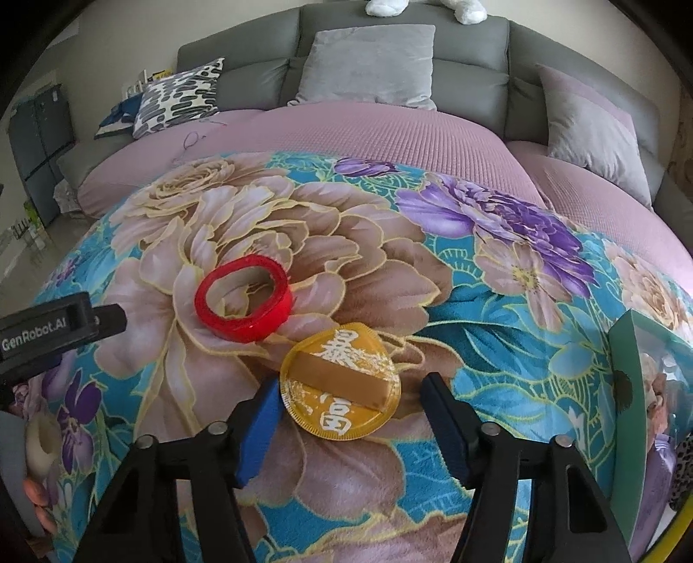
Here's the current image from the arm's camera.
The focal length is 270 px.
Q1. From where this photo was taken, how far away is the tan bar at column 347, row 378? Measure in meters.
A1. 0.105 m.

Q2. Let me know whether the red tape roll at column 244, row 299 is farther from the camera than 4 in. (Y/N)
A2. Y.

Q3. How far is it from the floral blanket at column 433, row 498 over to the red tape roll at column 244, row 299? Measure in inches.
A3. 5.8 in.

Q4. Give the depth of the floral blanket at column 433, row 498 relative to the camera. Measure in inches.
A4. 3.5 in.

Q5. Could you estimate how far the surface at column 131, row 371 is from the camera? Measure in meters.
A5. 0.119 m.

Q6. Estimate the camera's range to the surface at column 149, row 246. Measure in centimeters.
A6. 18.0 cm.

